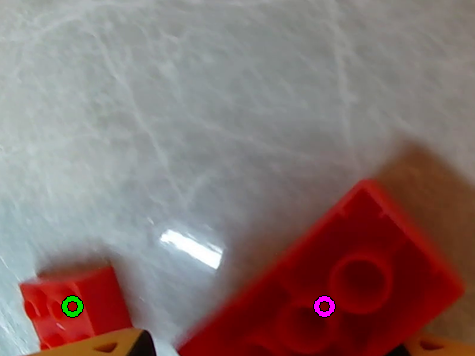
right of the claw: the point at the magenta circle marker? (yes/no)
yes
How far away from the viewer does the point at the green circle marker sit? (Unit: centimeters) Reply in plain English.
Seen from the camera, the point at the green circle marker lies at a depth of 10.5 cm.
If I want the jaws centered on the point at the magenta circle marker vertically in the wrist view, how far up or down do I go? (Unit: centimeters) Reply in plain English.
Measured in the wrist cam image, the point at the magenta circle marker's vertical distance from the end effector's aim line is 2.0 cm up.
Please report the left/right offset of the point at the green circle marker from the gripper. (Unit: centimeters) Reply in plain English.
In the left-right direction, the point at the green circle marker is displaced from the claw by 5.9 cm left.
